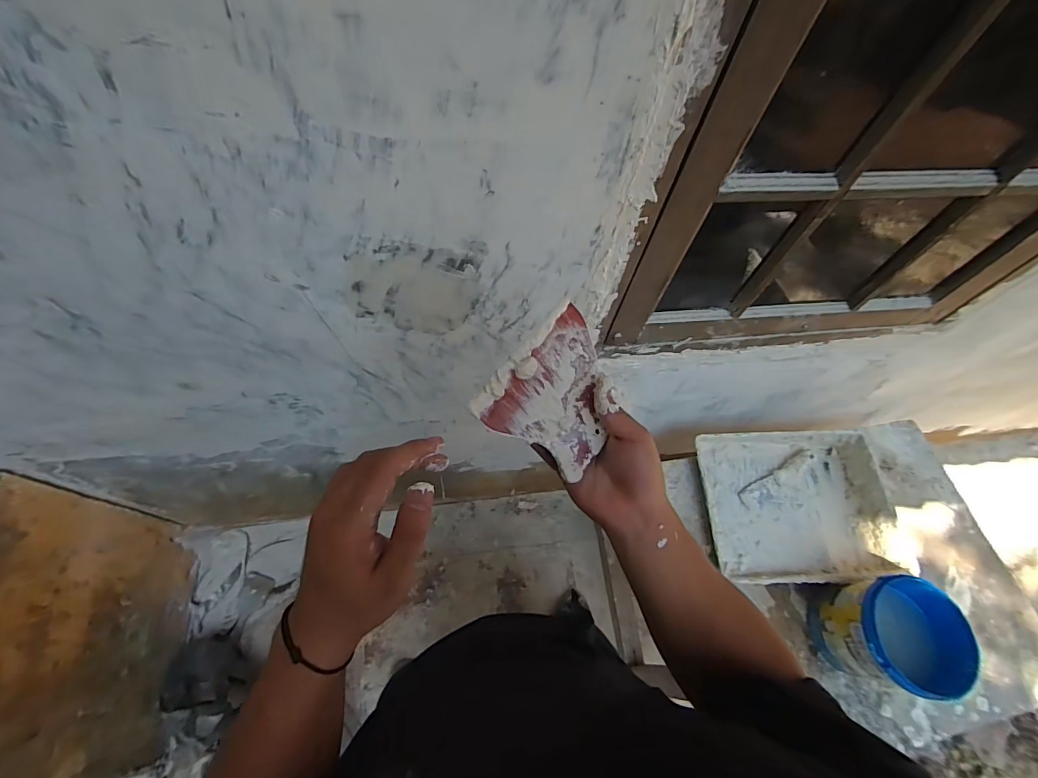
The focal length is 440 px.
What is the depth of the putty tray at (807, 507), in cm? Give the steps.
Opposite edges: (696, 439), (917, 569)
Real span ≈ 51.4 cm
Span in pixels = sqrt((917 - 696)^2 + (569 - 439)^2) = 256 px
Depth = focal length * real span / span in pixels = 440 * 51.4 / 256 = 88.3 cm
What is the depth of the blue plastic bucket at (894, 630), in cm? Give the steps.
Opposite edges: (808, 604), (980, 661)
Real span ≈ 30.3 cm
Span in pixels = sqrt((980 - 808)^2 + (661 - 604)^2) = 181 px
Depth = focal length * real span / span in pixels = 440 * 30.3 / 181 = 73.7 cm
